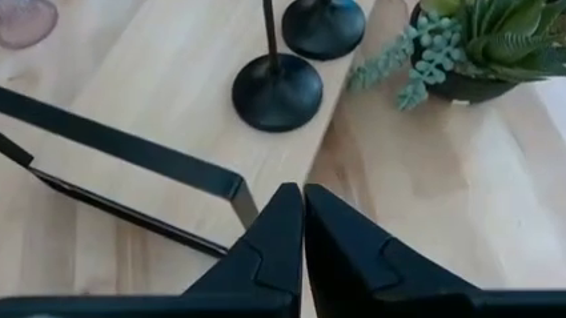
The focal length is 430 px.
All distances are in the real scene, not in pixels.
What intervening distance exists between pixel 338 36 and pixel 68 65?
26.5 centimetres

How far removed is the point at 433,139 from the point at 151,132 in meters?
0.226

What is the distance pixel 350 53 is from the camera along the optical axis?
348 mm

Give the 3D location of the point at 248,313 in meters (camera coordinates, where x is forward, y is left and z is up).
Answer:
(0.035, 0.003, -0.012)

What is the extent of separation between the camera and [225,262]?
0.220 feet

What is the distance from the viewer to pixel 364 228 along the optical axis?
81 mm

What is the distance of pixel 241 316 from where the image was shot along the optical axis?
35mm

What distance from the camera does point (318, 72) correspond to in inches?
13.34

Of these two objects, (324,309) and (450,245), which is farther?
(450,245)

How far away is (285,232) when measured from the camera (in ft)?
0.256

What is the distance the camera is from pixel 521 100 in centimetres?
37.0

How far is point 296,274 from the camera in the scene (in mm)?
65

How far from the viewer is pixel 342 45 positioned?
13.42 inches

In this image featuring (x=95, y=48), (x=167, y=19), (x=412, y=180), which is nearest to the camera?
(x=412, y=180)

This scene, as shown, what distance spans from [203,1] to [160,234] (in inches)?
8.12

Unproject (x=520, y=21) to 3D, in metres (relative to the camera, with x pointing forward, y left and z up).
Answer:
(0.276, -0.151, 0.088)

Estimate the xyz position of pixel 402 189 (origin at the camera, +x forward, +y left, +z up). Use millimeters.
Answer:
(342, -93, -23)

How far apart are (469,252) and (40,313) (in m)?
0.329

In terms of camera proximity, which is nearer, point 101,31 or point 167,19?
point 167,19

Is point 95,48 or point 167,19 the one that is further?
point 95,48

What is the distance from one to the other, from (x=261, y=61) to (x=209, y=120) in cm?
5.9

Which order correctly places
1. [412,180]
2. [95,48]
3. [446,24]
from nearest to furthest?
1. [446,24]
2. [412,180]
3. [95,48]

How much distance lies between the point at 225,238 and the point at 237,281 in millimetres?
230
